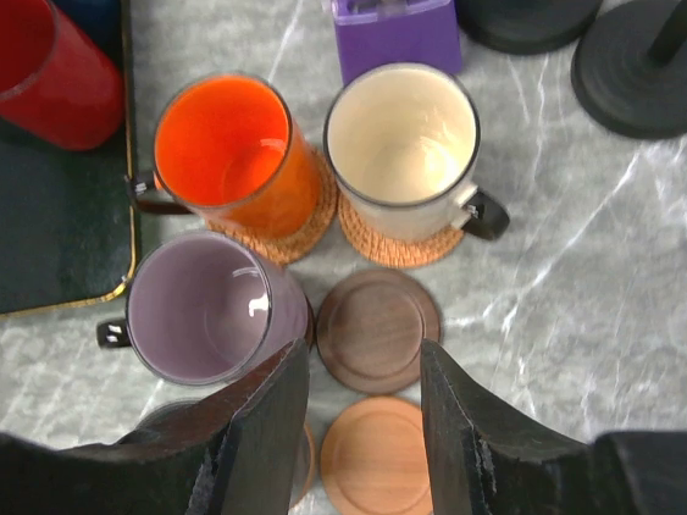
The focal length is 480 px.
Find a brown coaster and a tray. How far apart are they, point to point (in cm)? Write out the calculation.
Brown coaster: pixel (377, 331), depth ~ 34.3 cm
Tray: pixel (42, 233), depth ~ 39.6 cm
Offset in the image plane ~ 29.0 cm
Depth offset = 39.6 - 34.3 = 5.3 cm
Straight-line distance = sqrt(offset in the image plane**2 + depth offset**2) = sqrt(29.0**2 + 5.3**2) = 29.5 cm
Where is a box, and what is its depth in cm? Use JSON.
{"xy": [389, 29], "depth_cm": 31.9}
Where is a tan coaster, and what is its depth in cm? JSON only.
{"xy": [377, 461], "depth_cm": 32.8}
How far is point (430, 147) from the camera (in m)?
0.345
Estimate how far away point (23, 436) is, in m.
0.374
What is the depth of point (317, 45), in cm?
39.2
